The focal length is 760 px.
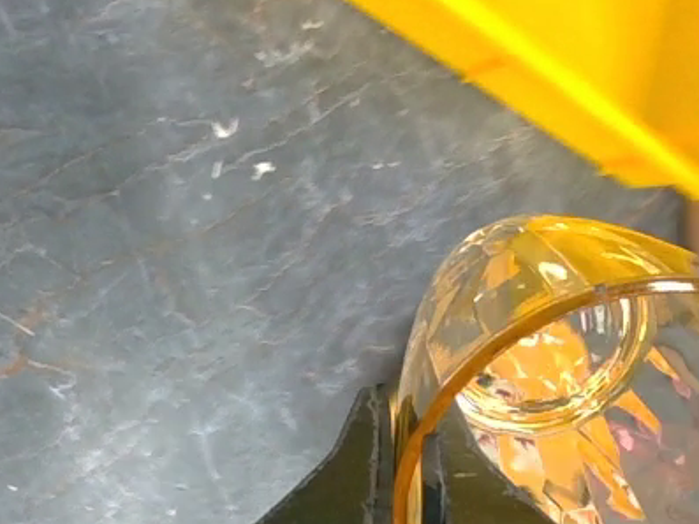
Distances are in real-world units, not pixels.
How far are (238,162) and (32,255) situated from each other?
0.096 metres

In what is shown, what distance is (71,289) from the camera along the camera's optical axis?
30.5cm

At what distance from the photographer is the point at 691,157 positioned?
1.583ft

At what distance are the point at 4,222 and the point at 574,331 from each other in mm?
214

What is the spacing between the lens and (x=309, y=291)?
0.365 metres

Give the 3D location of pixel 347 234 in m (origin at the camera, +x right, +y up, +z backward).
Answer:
(0.000, 0.013, -0.379)

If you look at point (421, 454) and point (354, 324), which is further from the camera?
point (354, 324)

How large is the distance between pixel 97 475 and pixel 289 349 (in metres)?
0.099

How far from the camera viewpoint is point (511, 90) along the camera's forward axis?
0.423 m

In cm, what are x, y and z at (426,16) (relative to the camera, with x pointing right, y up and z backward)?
(3.8, 11.8, -37.0)

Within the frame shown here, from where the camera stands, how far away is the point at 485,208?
0.433m

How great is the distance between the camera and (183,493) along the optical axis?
0.324 metres

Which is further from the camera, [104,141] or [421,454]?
[104,141]

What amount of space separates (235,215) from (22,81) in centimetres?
9.7

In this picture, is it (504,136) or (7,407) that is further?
(504,136)

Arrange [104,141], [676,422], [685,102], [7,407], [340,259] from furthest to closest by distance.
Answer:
[685,102], [340,259], [104,141], [7,407], [676,422]

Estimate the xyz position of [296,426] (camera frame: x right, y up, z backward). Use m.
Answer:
(-0.024, -0.077, -0.355)

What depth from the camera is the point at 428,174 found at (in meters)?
0.412

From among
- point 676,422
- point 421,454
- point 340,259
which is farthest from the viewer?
point 340,259

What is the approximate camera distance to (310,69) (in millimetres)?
374

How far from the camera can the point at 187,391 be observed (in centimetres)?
32.8

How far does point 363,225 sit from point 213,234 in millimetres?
81

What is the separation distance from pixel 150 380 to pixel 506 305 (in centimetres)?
22.0
